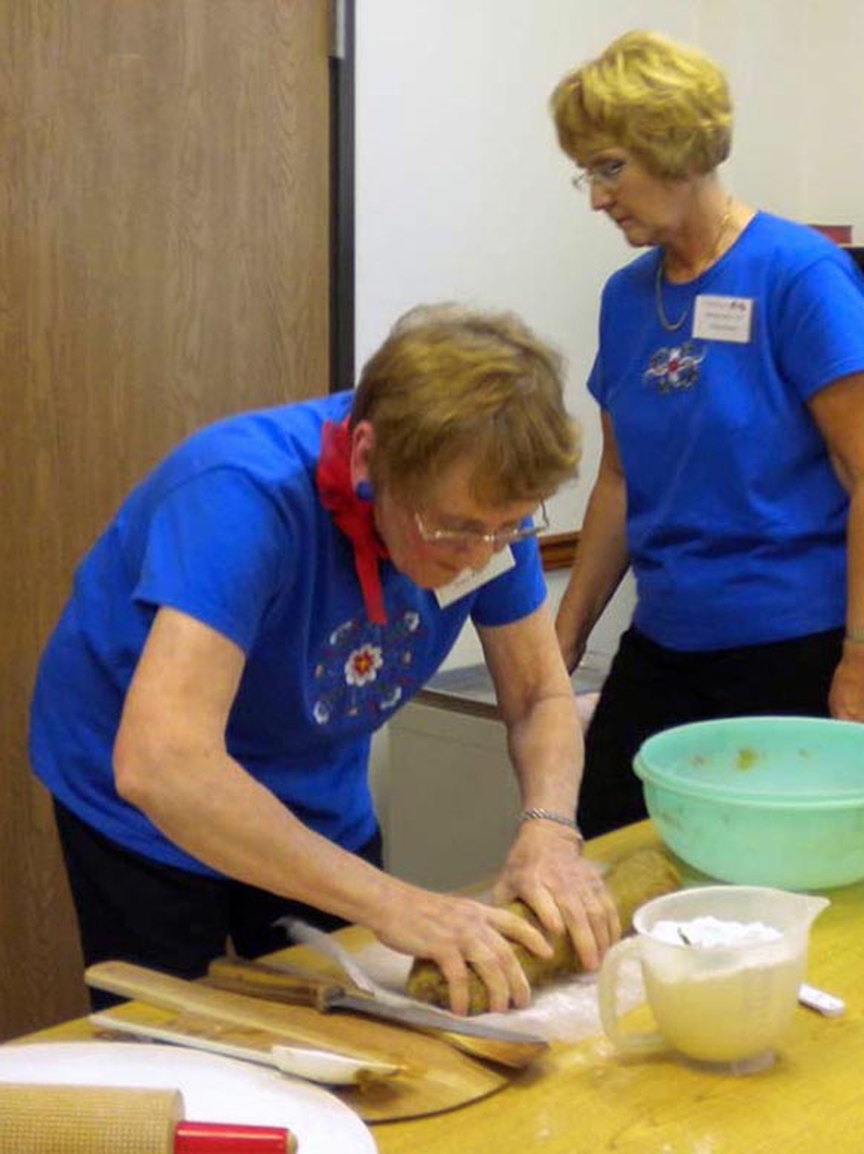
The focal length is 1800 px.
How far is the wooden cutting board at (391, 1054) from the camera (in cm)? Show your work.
Opposite edges: (85, 974), (503, 1089)
Physical span across the line of sight ≈ 31.8 cm
Span in pixels = √((503 − 85)² + (1089 − 974)²) = 434 px
Depth = focal length × physical span ÷ span in pixels = 1800 × 31.8 ÷ 434 = 131.9 cm
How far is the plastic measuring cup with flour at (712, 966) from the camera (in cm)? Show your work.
Opposite edges: (597, 976), (806, 976)
Physical span across the line of sight ≈ 15.2 cm
Span in pixels = 806 − 597 = 209 px
Depth = focal length × physical span ÷ span in pixels = 1800 × 15.2 ÷ 209 = 130.9 cm
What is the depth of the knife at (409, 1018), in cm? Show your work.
Opposite edges: (208, 971), (545, 1042)
Physical span across the line of sight ≈ 26.5 cm
Span in pixels = √((545 − 208)² + (1042 − 971)²) = 344 px
Depth = focal length × physical span ÷ span in pixels = 1800 × 26.5 ÷ 344 = 138.7 cm
